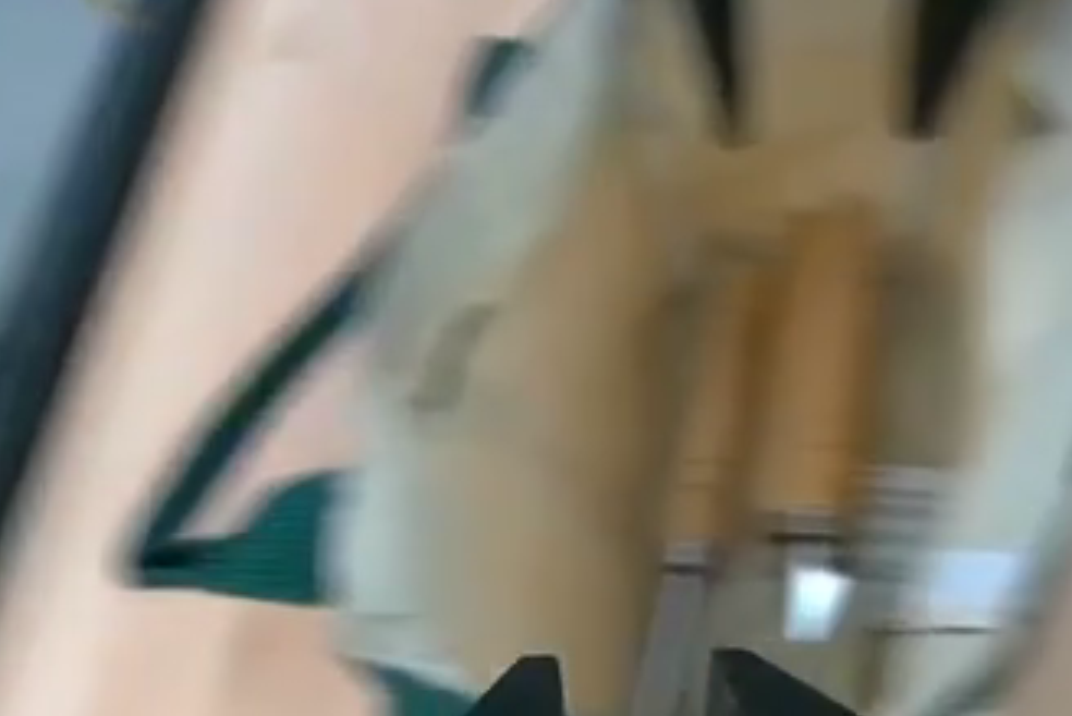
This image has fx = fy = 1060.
Prompt: Suppose someone pokes the wooden handle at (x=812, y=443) so it slides right in the picture; does it go toward the centre or away from the centre of the frame?
Response: away from the centre

Prompt: If the wooden handle were pushed a little toward the right edge of the frame, would it get farther from the centre?
Response: yes

